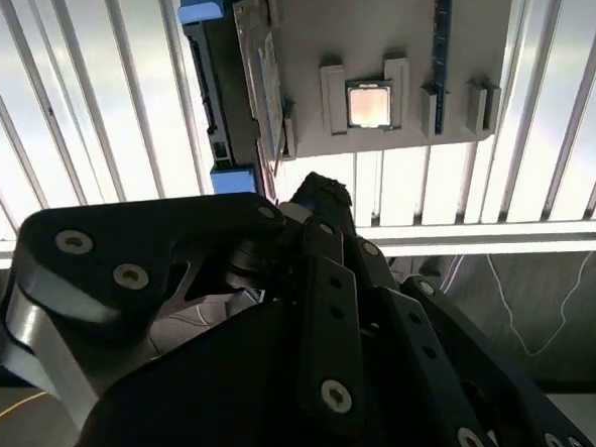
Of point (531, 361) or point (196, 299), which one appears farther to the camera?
point (531, 361)

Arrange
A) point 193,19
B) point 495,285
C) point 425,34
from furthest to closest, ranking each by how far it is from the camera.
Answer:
point 495,285
point 425,34
point 193,19

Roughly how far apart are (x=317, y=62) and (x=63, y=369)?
27.8 centimetres

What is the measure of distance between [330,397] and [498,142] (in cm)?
33.6

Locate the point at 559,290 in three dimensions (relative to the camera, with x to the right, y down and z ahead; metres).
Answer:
(0.984, 0.251, 1.497)

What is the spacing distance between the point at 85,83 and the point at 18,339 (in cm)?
30.4

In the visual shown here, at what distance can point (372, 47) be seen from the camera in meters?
0.29

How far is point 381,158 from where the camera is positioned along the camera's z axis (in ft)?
1.16

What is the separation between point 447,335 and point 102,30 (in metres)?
0.32

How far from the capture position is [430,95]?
0.29 m

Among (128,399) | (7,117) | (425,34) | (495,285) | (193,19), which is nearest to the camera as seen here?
(128,399)

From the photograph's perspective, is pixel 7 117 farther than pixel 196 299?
Yes

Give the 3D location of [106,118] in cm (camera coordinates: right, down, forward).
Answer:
(-16.3, -8.9, 33.8)

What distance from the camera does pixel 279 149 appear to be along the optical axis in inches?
10.00

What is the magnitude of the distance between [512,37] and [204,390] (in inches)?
13.19

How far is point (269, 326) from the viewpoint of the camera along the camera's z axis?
81 mm

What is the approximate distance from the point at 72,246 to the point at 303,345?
1.80 inches

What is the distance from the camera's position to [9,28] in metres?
0.30

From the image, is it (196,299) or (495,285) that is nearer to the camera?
(196,299)

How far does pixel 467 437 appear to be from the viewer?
66 millimetres

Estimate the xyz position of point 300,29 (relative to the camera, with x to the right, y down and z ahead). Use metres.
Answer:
(0.001, -0.140, 0.288)

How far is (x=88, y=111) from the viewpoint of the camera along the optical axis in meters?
0.33

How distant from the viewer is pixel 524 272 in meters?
1.46
